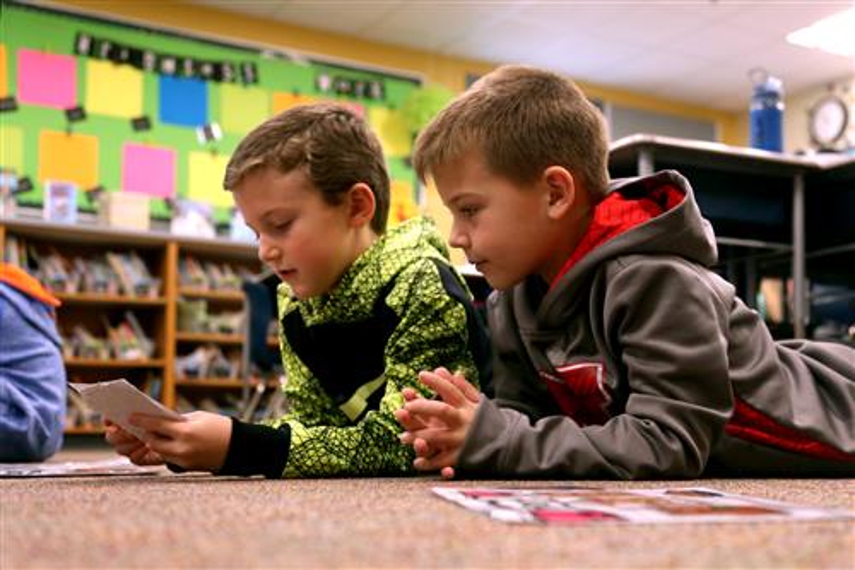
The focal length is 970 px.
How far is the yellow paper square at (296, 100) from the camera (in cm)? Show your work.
Edge pixels: (272, 112), (319, 99)
Real size: about 30.9 cm
Size in pixels = sqrt((319 - 272)^2 + (112 - 99)^2) = 49 px
Distance = focal length * real size / size in pixels = 970 * 30.9 / 49 = 611.7 cm
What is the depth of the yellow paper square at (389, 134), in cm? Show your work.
Edge pixels: (380, 106), (402, 156)
Real size: about 36.0 cm
Size in pixels = sqrt((402 - 380)^2 + (156 - 106)^2) = 55 px
Distance = focal length * real size / size in pixels = 970 * 36.0 / 55 = 634.9 cm
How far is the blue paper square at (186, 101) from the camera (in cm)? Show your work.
Edge pixels: (182, 78), (182, 126)
Real size: about 28.6 cm
Size in pixels = 126 - 78 = 48 px
Distance = focal length * real size / size in pixels = 970 * 28.6 / 48 = 578.0 cm
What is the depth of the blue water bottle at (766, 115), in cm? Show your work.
Edge pixels: (767, 72), (765, 150)
Real size: about 25.8 cm
Size in pixels = sqrt((767 - 765)^2 + (150 - 72)^2) = 78 px
Distance = focal length * real size / size in pixels = 970 * 25.8 / 78 = 320.8 cm
